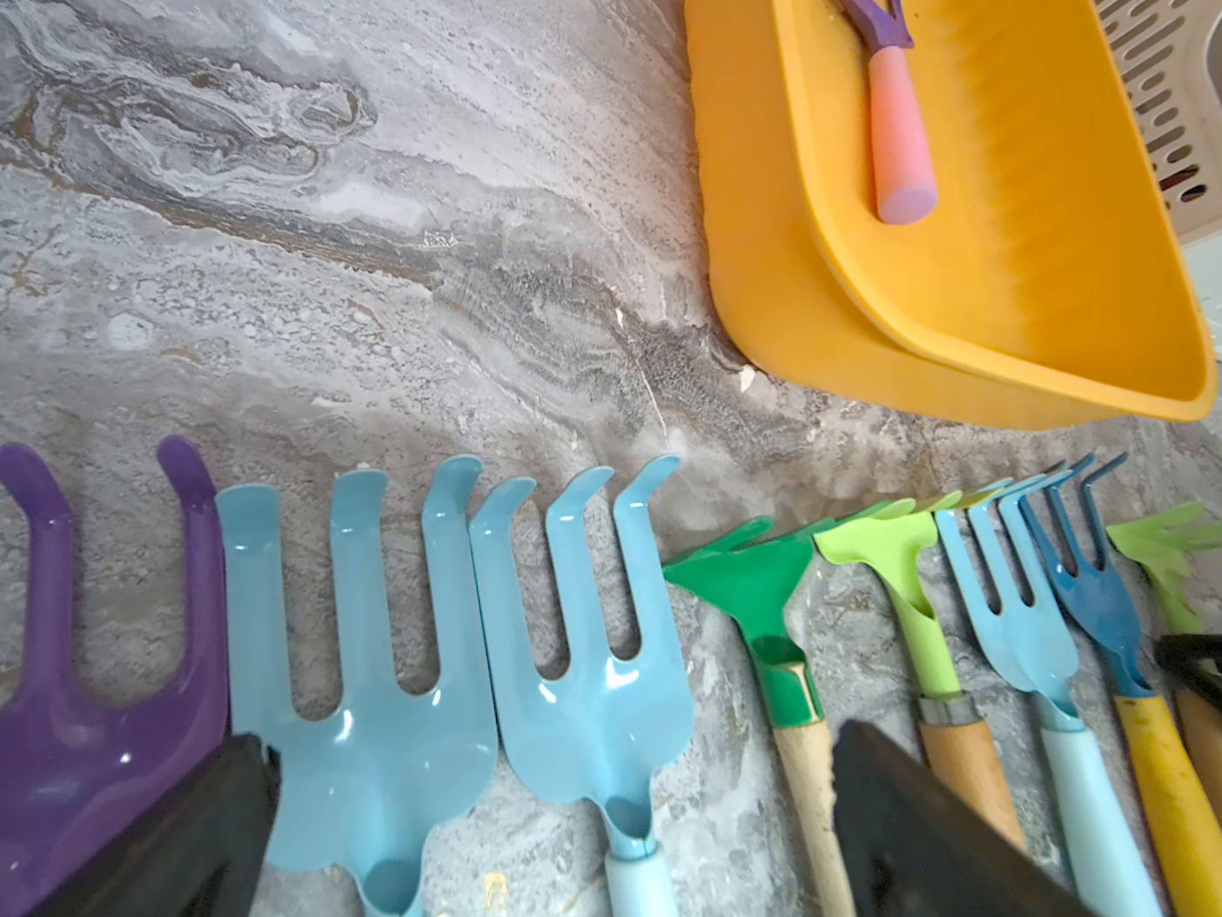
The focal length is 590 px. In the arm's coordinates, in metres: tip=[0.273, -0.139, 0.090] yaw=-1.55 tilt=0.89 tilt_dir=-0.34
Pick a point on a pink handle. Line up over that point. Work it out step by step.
Pink handle: at (903, 165)
Spot straight below the gripper: (445, 709)
Error right in the picture ≈ 0.209 m
Error up in the picture ≈ 0.219 m
Picture right, in the arm's axes = (cos(yaw), sin(yaw)) = (cos(-1.55), sin(-1.55)) = (0.021, -1.000)
Picture up, in the arm's axes = (-sin(yaw), cos(yaw)) = (1.000, 0.021)
Move = error right × picture right + error up × picture up = 0.209 × (0.021, -1.000) + 0.219 × (1.000, 0.021) = (0.223, -0.204) m
Goal = tip + move = (0.273, -0.139) + (0.223, -0.204) = (0.496, -0.343) m
Distance to move = √(0.223² + (-0.204)²) = 0.302 m
Lined up to begin with (within 0.02 m)? 0.302 ≥ 0.02, so no
